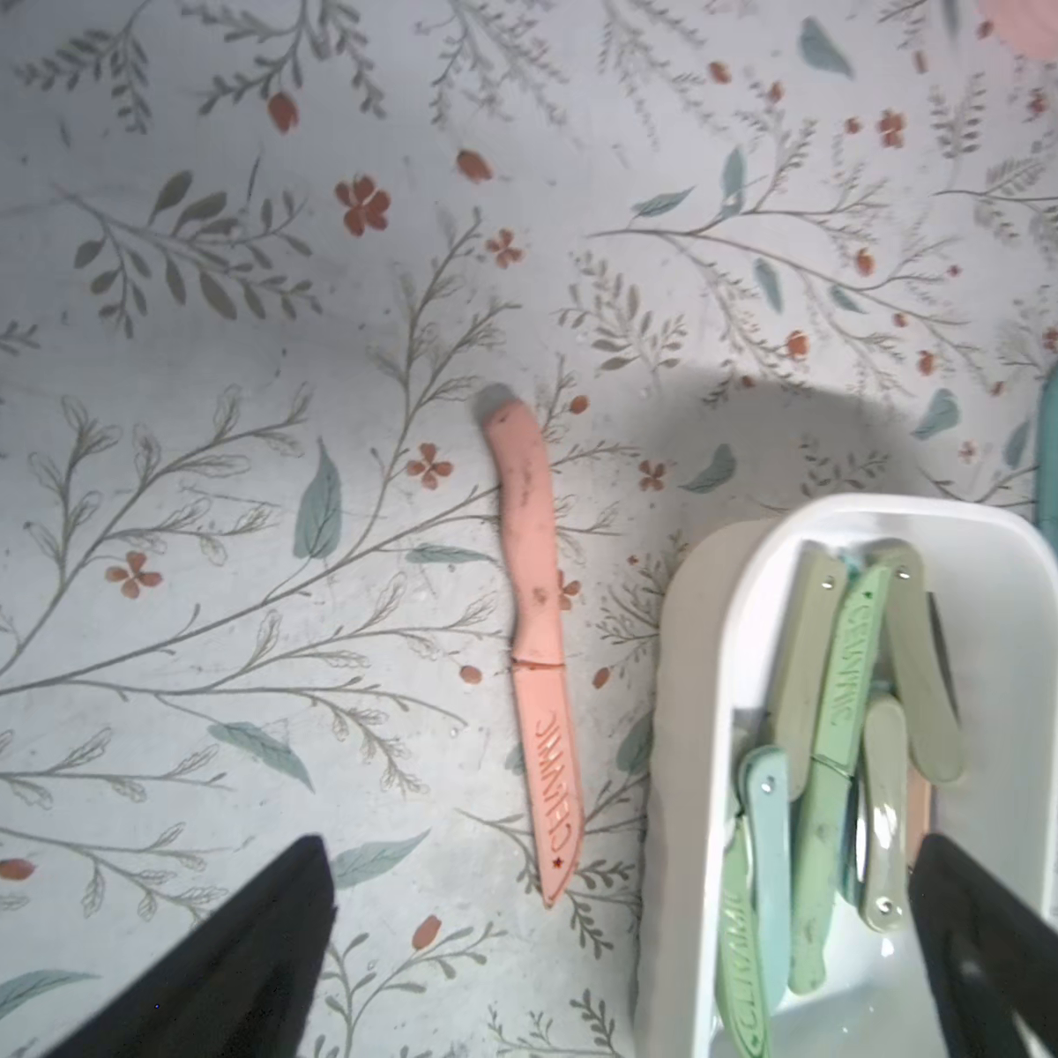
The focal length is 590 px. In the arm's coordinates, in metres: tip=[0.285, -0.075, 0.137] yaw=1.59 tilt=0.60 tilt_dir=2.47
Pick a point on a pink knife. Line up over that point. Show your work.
Pink knife: pixel (538, 659)
Where the gripper would land: (478, 674)
Offset right in the picture ≈ 0.019 m
Offset up in the picture ≈ 0.005 m
Picture right, in the arm's axes = (cos(yaw), sin(yaw)) = (cos(1.59), sin(1.59)) = (-0.019, 1.000)
Picture up, in the arm's axes = (-sin(yaw), cos(yaw)) = (-1.000, -0.019)
Move = offset right × picture right + offset up × picture up = 0.019 × (-0.019, 1.000) + 0.005 × (-1.000, -0.019) = (-0.005, 0.019) m
Target = tip + move = (0.285, -0.075) + (-0.005, 0.019) = (0.280, -0.056) m
Length of the move = √((-0.005)² + 0.019²) = 0.01965 m
Lined up before the move (within 0.02 m)? 0.01965 < 0.02, so yes
